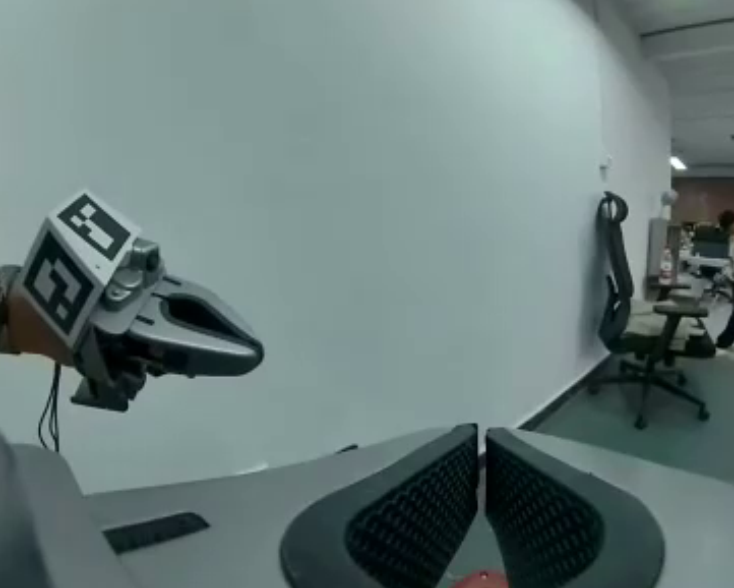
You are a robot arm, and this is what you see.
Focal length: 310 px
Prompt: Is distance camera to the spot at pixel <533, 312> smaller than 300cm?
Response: yes

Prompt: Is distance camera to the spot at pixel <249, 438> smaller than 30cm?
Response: no

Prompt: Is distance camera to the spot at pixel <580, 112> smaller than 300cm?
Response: yes

